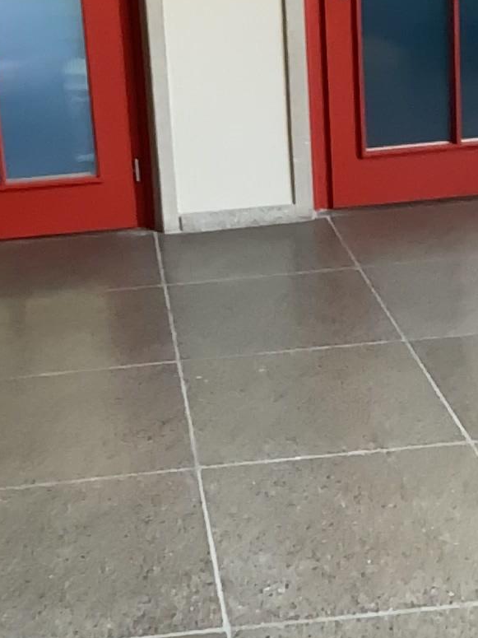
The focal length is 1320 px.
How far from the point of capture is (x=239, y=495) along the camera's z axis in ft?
10.4

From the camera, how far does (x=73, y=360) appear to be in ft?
13.1

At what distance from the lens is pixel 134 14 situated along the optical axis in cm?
485

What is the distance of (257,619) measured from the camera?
2717 mm

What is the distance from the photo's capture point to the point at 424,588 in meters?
2.80

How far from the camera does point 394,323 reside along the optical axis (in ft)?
13.6

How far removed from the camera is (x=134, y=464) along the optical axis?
336cm

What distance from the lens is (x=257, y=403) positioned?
366cm
